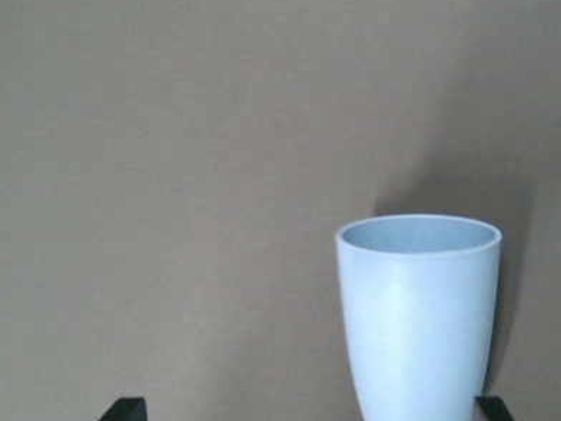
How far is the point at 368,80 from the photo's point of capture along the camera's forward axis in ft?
0.98

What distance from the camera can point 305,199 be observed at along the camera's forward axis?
0.31 m

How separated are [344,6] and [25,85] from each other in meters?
0.20

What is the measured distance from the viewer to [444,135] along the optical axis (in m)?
0.29

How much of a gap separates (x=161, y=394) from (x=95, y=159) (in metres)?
0.15

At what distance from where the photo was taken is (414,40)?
0.29 m

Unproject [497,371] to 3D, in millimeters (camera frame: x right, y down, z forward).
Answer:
(122, 90, 298)

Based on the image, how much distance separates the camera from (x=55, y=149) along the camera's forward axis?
34.7cm

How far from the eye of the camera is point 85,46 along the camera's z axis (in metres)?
0.34

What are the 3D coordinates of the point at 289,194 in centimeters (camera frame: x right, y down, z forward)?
(0.6, -0.9, 31.6)

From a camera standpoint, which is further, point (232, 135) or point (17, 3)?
point (17, 3)

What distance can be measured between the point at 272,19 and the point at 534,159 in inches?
6.33

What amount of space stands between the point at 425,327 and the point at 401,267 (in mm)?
32

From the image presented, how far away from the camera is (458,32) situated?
0.28 metres

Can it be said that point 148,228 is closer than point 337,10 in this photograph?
No

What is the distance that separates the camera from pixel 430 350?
0.25 meters
